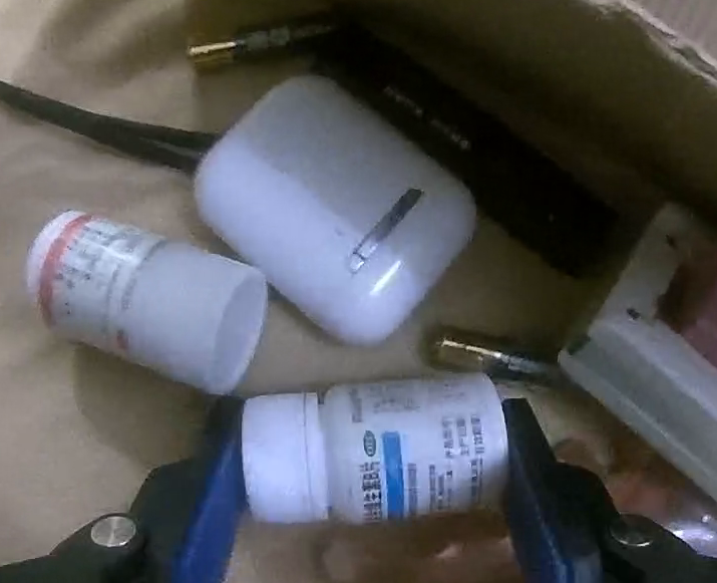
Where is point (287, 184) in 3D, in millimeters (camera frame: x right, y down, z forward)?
(-15, -22, 127)

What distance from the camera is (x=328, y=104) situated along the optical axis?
5.29 inches

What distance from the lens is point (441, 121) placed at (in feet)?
0.468

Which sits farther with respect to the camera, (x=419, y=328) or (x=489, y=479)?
(x=419, y=328)

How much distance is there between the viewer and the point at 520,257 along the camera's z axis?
13.8 centimetres

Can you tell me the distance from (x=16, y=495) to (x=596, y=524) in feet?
0.437

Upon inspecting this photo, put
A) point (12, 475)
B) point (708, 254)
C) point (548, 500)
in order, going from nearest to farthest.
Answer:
point (548, 500), point (708, 254), point (12, 475)

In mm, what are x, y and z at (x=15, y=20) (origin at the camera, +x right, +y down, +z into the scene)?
(-115, -88, 168)

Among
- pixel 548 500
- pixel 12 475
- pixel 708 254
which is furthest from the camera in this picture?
pixel 12 475

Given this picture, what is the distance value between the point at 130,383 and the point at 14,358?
3.6 cm

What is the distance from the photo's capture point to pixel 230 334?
120 mm

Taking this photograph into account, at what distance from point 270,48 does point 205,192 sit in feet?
0.157

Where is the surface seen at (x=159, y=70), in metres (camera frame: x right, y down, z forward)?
(-0.055, -0.060, 0.157)

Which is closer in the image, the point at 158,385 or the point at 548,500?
the point at 548,500

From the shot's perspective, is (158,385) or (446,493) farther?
(158,385)

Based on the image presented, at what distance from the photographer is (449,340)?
13.3 centimetres

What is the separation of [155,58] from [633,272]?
5.31 inches

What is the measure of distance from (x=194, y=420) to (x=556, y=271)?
8.9 centimetres

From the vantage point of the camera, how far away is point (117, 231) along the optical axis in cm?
12.7

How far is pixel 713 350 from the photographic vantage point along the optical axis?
107 mm

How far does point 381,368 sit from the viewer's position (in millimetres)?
135

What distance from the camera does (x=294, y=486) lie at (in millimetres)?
101

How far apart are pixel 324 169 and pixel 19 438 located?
0.332ft
